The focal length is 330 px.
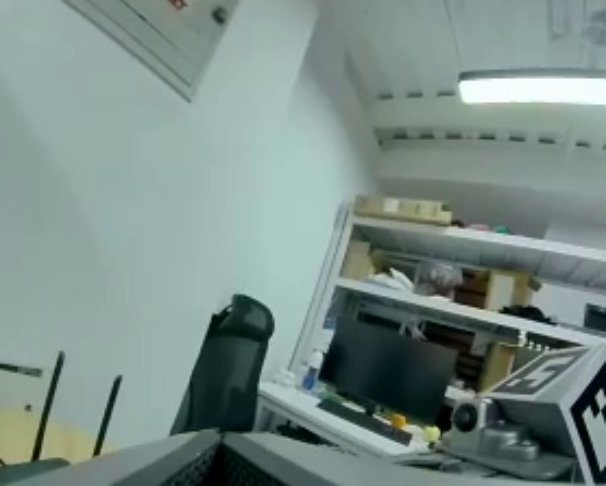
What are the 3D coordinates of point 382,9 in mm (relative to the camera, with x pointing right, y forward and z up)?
(569, 1956, 1509)

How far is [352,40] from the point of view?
226.9 centimetres

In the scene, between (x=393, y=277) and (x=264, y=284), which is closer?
(x=264, y=284)

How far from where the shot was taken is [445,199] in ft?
10.286

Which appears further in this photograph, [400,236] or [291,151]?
[400,236]

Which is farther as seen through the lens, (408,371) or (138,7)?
(408,371)

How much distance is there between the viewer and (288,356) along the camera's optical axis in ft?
7.026

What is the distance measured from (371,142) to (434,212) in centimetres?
113.3

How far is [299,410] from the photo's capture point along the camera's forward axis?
1.440 metres

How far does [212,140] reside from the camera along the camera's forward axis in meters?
0.970

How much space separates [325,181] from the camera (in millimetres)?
2242

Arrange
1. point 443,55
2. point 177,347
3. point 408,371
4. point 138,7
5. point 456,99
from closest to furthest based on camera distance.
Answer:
point 138,7, point 177,347, point 408,371, point 443,55, point 456,99

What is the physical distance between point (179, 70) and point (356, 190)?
6.819 ft

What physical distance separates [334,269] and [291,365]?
2.416ft

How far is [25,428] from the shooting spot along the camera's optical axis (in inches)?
17.70

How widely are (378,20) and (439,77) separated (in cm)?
68.4

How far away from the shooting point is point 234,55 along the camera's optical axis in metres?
0.998

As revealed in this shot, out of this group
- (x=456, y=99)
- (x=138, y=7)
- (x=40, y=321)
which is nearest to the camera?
(x=40, y=321)

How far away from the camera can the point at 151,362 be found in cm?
86.5

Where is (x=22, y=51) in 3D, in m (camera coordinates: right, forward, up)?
(-0.542, 0.469, 0.415)

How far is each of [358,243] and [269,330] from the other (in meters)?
1.111

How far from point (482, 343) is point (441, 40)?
2195mm

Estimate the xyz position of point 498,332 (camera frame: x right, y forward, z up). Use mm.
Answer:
(1410, 2218, -605)
